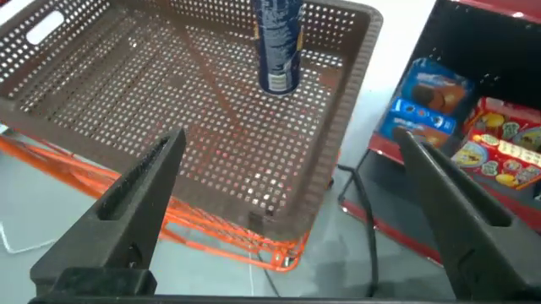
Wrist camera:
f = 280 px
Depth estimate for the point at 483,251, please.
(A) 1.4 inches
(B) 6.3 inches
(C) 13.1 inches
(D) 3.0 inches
D
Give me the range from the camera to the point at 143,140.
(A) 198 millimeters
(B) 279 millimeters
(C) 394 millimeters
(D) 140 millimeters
C
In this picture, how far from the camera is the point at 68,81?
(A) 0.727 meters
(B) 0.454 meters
B
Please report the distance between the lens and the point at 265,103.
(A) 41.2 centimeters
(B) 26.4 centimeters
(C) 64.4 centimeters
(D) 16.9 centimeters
A
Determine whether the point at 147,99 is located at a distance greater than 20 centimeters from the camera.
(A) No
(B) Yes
B
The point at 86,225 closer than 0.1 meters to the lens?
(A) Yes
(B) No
A
